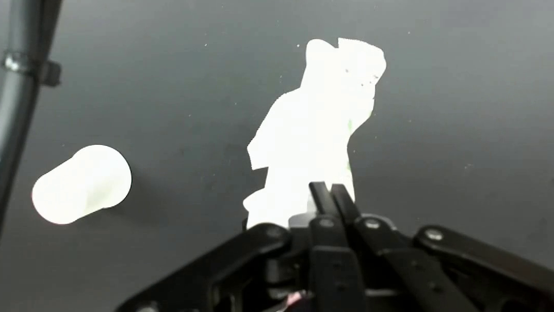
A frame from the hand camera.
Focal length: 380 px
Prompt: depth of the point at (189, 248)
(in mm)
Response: 548 millimetres

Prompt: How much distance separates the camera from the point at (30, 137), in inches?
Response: 20.0 inches

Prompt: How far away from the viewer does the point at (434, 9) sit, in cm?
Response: 50.4 centimetres

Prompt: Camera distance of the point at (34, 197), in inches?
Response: 16.3 inches

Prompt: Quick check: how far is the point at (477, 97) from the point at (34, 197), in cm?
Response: 56.9 centimetres

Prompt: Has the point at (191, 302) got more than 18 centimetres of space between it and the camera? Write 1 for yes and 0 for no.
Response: 0

